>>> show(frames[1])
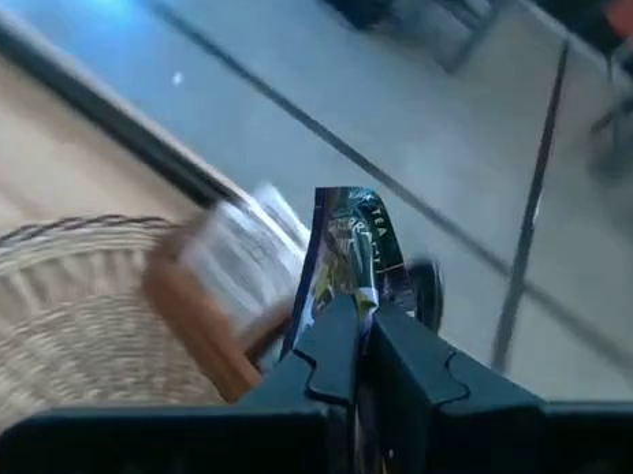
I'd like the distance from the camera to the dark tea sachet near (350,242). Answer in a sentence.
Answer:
The dark tea sachet near (350,242) sits 12.5 centimeters from the camera.
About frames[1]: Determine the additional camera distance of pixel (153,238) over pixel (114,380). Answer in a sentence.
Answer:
Seen from the camera, pixel (153,238) lies further off than pixel (114,380) by about 6.3 centimeters.
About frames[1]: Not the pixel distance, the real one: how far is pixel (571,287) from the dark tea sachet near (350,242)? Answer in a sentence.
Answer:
From pixel (571,287) to the dark tea sachet near (350,242) it is 232.3 centimeters.
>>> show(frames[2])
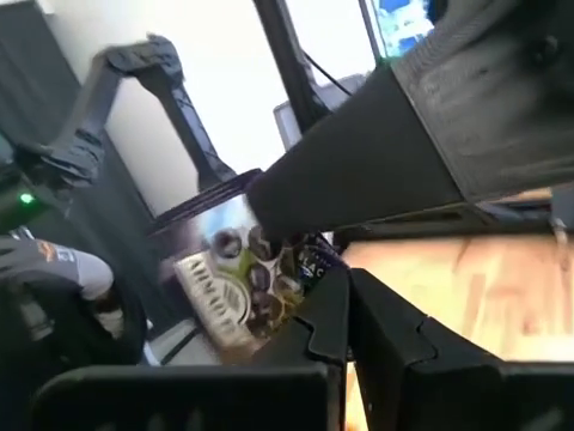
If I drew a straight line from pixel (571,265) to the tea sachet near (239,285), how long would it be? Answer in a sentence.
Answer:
The distance separating pixel (571,265) and the tea sachet near (239,285) is roughly 45.1 centimeters.
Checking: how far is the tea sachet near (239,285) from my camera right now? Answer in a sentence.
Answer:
The tea sachet near (239,285) appears at a camera distance of 12.3 centimeters.
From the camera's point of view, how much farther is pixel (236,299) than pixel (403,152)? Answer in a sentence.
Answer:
The camera's distance to pixel (236,299) is greater than its distance to pixel (403,152) by 4.0 centimeters.
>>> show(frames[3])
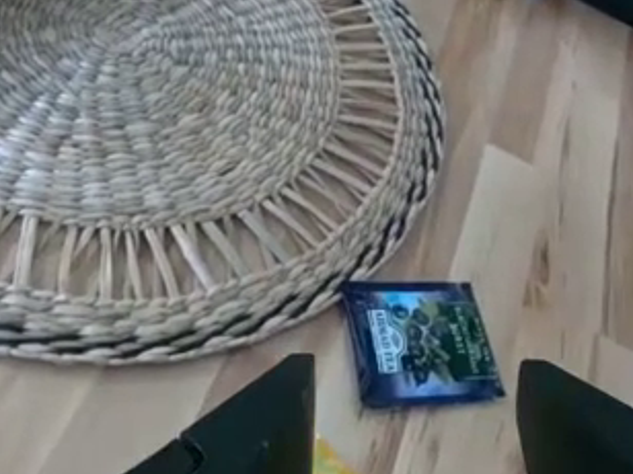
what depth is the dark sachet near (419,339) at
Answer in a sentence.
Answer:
The camera depth at the dark sachet near (419,339) is 32.1 centimeters.
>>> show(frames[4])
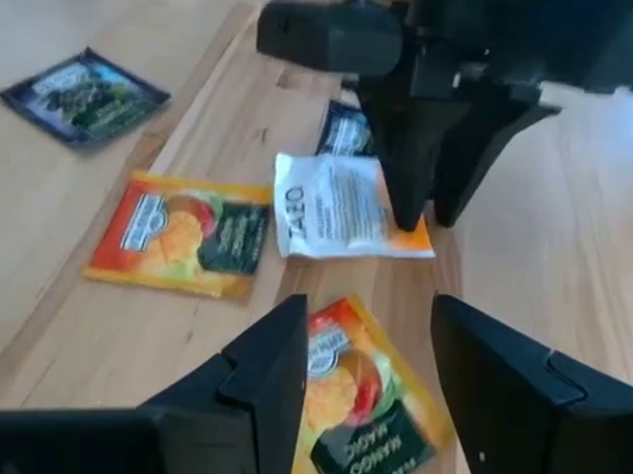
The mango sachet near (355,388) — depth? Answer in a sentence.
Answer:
Seen from the camera, the mango sachet near (355,388) lies at a depth of 18.8 centimeters.
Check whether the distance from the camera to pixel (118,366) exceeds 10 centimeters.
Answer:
Yes.
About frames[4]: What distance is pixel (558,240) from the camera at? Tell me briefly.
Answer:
From the lens, pixel (558,240) is about 24.9 centimeters away.
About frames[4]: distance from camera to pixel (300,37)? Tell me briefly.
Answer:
The photo places pixel (300,37) at a depth of 14.3 centimeters.
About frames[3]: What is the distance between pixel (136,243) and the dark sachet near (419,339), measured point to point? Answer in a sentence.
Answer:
Taking depth into account, pixel (136,243) and the dark sachet near (419,339) are 14.1 centimeters apart.
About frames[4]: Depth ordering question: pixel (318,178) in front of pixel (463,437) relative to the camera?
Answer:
No.
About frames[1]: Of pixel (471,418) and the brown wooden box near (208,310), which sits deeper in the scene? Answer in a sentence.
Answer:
Given pixel (471,418) and the brown wooden box near (208,310), the farther one from the lens is the brown wooden box near (208,310).
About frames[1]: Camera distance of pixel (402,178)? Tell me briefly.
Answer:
Pixel (402,178) sits 200.0 centimeters from the camera.
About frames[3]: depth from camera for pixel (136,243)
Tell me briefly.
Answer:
The distance from the camera to pixel (136,243) is 31.4 centimeters.
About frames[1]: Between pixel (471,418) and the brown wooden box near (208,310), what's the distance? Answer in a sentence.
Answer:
The brown wooden box near (208,310) lies at a distance from pixel (471,418) of about 24.3 centimeters.
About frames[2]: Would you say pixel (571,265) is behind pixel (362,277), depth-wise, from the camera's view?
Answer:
Yes.
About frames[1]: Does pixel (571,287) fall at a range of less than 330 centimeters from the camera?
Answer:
Yes.
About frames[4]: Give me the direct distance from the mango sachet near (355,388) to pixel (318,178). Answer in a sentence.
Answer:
The 3D distance between the mango sachet near (355,388) and pixel (318,178) comes to 11.6 centimeters.
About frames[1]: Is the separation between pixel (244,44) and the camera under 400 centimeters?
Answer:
Yes.
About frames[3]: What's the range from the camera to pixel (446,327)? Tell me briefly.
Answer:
From the lens, pixel (446,327) is about 32.9 centimeters away.
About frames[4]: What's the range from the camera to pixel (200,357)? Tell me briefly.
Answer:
The distance from the camera to pixel (200,357) is 19.2 centimeters.
